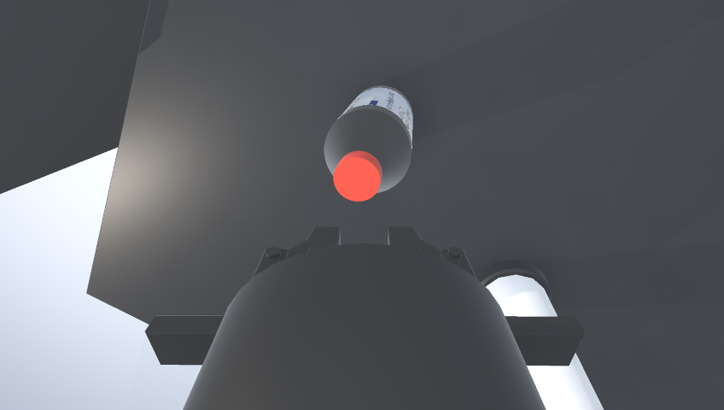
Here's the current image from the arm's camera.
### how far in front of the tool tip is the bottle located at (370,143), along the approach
0.11 m

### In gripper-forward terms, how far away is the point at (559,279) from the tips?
0.21 m

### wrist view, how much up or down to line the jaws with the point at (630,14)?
0.07 m up

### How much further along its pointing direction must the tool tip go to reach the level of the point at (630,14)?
0.23 m

